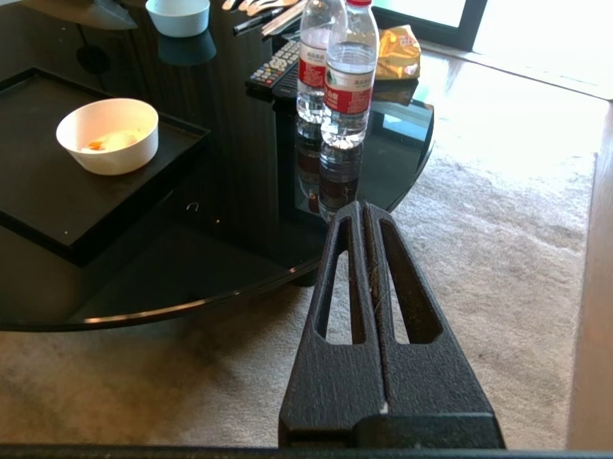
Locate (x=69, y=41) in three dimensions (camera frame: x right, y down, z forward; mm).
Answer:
(-440, -352, 793)

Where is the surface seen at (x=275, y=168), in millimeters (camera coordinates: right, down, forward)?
(-41, -83, 565)

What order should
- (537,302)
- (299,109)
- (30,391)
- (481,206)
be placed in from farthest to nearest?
(481,206) > (537,302) > (30,391) > (299,109)

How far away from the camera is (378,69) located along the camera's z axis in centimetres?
73.3

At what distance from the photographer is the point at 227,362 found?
0.83 metres

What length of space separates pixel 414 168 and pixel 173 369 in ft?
1.97

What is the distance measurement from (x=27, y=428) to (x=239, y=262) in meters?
0.60

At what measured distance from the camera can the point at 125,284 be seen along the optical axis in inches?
17.13

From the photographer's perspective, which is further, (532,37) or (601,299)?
(532,37)

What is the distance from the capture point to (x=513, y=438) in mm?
740

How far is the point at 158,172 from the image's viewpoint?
1.758 ft

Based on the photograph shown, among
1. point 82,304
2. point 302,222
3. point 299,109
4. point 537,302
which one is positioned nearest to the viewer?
point 82,304

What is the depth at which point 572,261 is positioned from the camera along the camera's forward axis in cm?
102.3

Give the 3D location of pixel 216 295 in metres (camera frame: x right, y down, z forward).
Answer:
(-0.090, 0.067, 0.424)

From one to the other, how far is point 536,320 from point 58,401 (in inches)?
39.17

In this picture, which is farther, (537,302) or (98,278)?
(537,302)

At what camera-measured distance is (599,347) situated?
859mm

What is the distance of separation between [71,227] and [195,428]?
0.45 m

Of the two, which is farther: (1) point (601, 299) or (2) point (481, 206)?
(2) point (481, 206)

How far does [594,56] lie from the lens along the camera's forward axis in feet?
5.52

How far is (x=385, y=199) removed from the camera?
20.95 inches

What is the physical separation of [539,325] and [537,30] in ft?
4.78

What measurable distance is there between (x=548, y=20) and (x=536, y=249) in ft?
4.04
